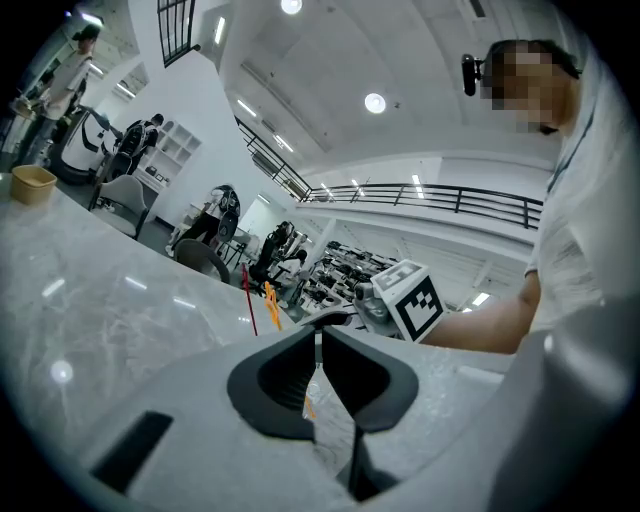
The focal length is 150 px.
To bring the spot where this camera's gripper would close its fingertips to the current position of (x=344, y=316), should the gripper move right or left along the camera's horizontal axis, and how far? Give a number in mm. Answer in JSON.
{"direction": "right", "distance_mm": 24}

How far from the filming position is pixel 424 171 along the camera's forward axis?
4371mm

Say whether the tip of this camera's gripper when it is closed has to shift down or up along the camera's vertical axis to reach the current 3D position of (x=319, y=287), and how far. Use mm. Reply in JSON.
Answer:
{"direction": "down", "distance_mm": 826}

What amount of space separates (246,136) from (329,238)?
4617 millimetres

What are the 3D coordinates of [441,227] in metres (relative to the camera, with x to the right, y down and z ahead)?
(2.105, -0.423, 2.219)

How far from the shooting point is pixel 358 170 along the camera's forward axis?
20.016 ft

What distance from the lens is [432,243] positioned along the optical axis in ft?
8.473

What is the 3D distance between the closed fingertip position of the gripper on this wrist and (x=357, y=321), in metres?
0.079

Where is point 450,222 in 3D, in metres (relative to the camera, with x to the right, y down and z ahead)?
(2.181, -0.492, 2.070)

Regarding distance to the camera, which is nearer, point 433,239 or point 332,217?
point 433,239

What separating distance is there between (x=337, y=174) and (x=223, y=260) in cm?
636.2

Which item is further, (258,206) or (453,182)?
(258,206)

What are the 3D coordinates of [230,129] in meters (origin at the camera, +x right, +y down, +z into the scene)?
(-1.994, -2.713, 2.518)

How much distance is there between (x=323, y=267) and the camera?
3.671 metres

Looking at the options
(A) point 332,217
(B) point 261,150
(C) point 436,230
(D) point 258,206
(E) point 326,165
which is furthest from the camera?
(E) point 326,165

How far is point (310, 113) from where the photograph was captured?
15.424 ft

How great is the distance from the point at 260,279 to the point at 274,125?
7582mm

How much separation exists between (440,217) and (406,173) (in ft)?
12.293

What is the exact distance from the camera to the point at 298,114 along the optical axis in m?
4.957

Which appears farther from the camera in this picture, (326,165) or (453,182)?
(326,165)

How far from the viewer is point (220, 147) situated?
253.3 centimetres

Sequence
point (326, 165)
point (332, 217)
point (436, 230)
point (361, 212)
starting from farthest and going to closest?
1. point (326, 165)
2. point (332, 217)
3. point (361, 212)
4. point (436, 230)

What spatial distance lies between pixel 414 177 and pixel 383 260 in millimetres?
4193

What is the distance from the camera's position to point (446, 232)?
2130 mm

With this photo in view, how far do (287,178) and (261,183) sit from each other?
2.278m

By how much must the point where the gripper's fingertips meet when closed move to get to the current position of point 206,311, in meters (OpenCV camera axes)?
(-0.318, 0.110, 0.230)

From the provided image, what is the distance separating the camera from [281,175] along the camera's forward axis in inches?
218.66
